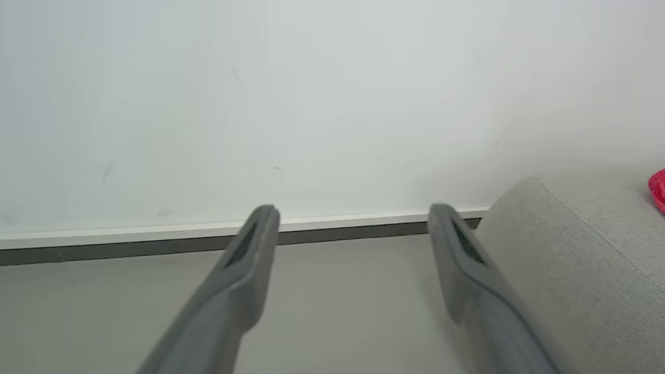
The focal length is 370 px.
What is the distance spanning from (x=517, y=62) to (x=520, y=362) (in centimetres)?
77.8

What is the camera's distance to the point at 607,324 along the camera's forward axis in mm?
425

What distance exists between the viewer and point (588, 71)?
76.9cm

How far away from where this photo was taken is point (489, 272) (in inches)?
3.17

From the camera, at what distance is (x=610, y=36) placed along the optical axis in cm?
73.1

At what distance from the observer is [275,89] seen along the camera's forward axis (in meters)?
0.622

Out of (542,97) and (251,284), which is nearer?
(251,284)

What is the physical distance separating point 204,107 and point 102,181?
0.220 m

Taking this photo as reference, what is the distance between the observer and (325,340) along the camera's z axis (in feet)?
2.140

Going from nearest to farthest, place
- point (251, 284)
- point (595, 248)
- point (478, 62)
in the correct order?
point (251, 284)
point (595, 248)
point (478, 62)

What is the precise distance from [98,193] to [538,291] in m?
0.721

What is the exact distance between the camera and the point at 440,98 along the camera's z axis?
0.714 metres

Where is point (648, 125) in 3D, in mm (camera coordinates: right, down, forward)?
(823, -162, 922)

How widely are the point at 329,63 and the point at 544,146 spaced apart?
58.1 cm

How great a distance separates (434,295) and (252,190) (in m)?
0.429

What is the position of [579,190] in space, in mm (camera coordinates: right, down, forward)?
(360, 6, 526)

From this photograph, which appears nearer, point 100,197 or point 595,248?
point 595,248

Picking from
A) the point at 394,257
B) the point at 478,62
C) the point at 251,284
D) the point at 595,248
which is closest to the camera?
the point at 251,284

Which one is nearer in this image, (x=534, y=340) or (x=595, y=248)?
(x=534, y=340)

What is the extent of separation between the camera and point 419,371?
2.066 feet

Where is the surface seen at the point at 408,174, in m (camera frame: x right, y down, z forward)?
(0.167, -0.027, 0.811)

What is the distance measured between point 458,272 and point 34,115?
0.671 meters

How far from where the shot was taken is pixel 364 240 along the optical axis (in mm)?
884
